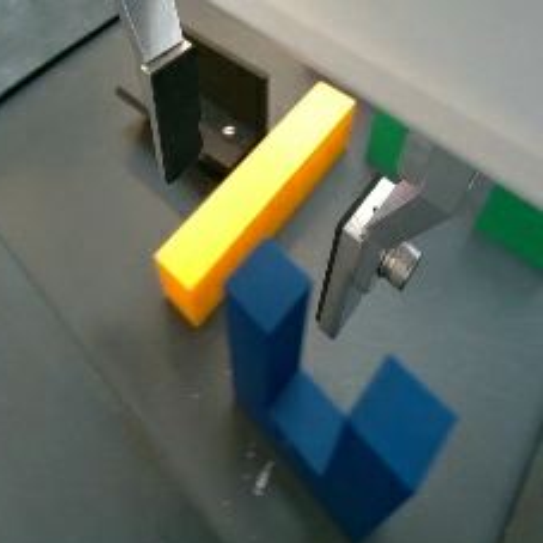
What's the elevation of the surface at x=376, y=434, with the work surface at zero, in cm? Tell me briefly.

Its height is 10.1 cm.

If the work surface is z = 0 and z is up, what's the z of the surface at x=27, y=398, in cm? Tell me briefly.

Its height is 4.7 cm.

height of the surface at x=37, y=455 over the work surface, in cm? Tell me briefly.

Its height is 5.5 cm.

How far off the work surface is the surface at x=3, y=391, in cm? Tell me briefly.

It's 5.4 cm up.

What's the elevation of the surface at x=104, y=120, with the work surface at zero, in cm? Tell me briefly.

Its height is 0.0 cm.

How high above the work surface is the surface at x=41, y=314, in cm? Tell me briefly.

Its height is 1.7 cm.

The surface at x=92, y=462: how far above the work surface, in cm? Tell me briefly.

Its height is 3.9 cm.

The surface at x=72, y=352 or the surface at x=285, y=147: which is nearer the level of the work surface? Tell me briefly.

It's the surface at x=72, y=352.

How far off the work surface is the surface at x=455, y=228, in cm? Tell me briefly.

Its height is 0.0 cm.

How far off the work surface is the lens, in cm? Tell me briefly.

It's 24.0 cm up.

